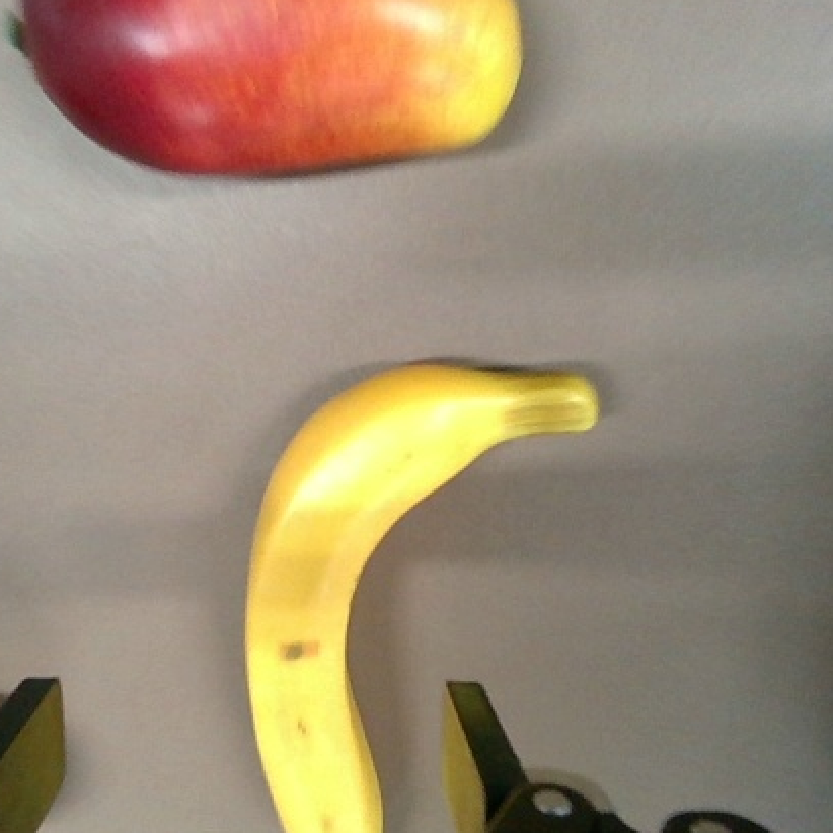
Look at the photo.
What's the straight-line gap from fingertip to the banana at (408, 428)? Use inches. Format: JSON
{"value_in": 3.6}
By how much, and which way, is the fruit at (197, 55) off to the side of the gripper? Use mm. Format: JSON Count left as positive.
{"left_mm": 12}
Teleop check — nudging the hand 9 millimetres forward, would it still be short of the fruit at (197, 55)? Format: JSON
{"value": true}
